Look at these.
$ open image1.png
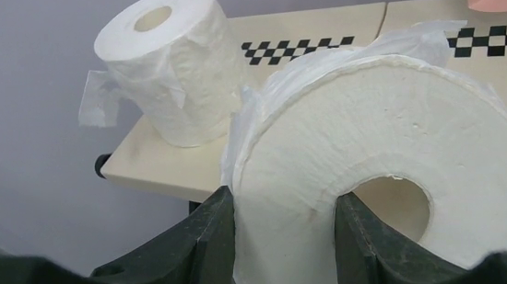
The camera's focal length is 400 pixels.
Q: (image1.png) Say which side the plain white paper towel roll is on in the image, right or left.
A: left
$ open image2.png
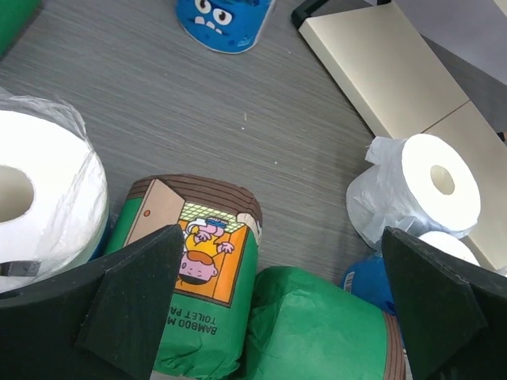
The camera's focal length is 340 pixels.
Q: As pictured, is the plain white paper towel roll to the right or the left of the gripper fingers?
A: right
